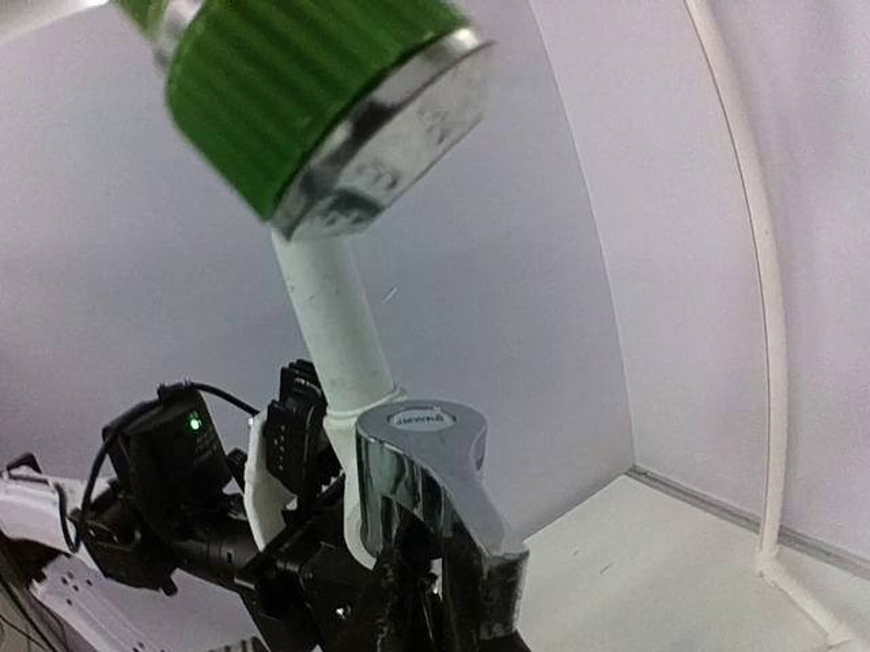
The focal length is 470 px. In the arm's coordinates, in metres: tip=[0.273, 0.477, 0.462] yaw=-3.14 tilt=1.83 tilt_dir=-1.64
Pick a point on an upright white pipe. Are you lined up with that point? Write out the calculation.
Upright white pipe: at (329, 319)
Spot straight below the gripper: below the image
Offset right in the image ≈ -0.020 m
Offset up in the image ≈ 0.061 m
Image right, in the arm's axes = (cos(yaw), sin(yaw)) = (cos(-3.14), sin(-3.14)) = (-1.000, -0.002)
Image up, in the arm's axes = (-sin(yaw), cos(yaw)) = (0.002, -1.000)
Move = offset right · image right + offset up · image up = -0.020 · (-1.000, -0.002) + 0.061 · (0.002, -1.000) = (0.020, -0.061) m
Target = tip + move = (0.273, 0.477) + (0.020, -0.061) = (0.293, 0.416) m
Distance to move = √(0.020² + (-0.061)²) = 0.064 m
Lined up (within 0.02 m)? 0.064 ≥ 0.02, so no
